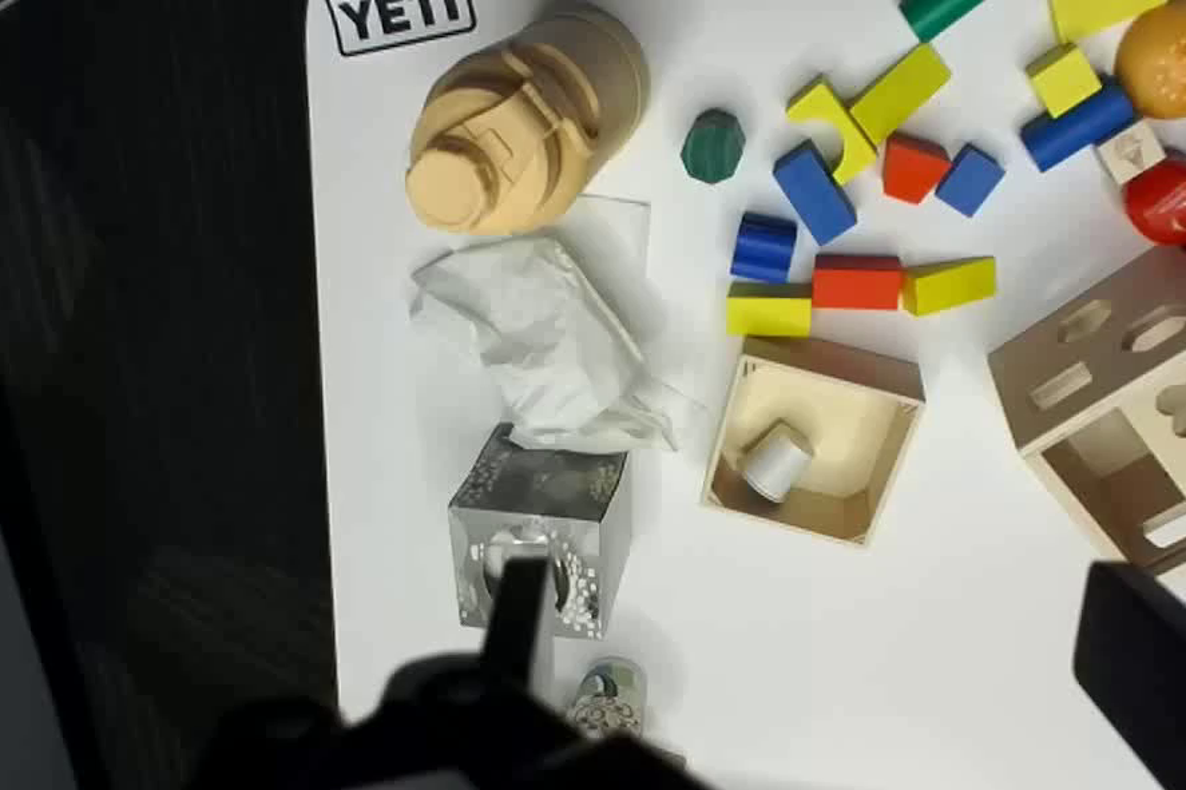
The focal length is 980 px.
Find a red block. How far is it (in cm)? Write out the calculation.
Pixel: (860, 282)
Edge pixels: (813, 281), (903, 284)
Size in the image = √((903 − 813)² + (284 − 281)²) = 90 px
True size ≈ 6.0 cm
Depth = focal length × true size / size in the image = 980 × 6.0 / 90 = 65.3 cm
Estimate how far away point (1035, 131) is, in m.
0.62
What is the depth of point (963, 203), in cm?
64.8
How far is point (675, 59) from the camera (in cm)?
65.2
